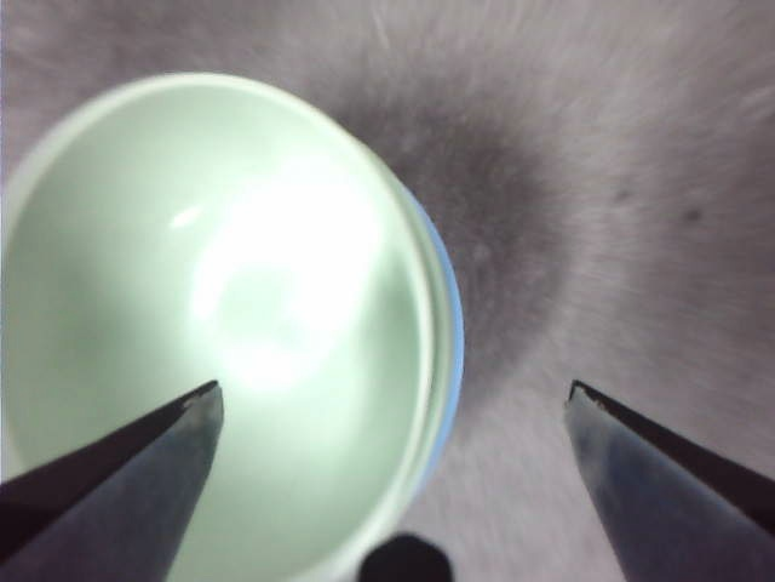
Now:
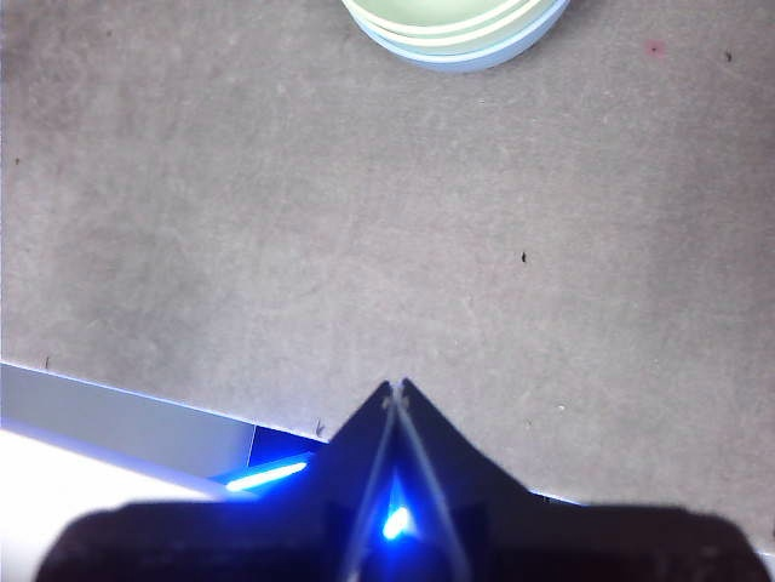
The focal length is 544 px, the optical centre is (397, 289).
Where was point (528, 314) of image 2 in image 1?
out of view
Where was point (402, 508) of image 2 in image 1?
moved
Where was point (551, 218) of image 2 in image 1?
out of view
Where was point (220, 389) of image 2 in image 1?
out of view
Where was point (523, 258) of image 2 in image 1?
out of view
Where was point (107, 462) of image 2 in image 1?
out of view
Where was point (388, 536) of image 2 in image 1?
moved
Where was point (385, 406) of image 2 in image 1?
on the gripper
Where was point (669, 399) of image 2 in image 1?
out of view
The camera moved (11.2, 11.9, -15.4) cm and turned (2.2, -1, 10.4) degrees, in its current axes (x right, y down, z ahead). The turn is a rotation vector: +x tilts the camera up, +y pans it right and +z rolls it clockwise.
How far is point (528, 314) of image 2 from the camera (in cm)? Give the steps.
Match in image 1: out of view, so can't triangulate
Estimated depth: about 31.4 cm
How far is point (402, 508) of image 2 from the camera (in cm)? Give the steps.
Match in image 1: it moved, so can't triangulate
Estimated depth: about 11.6 cm
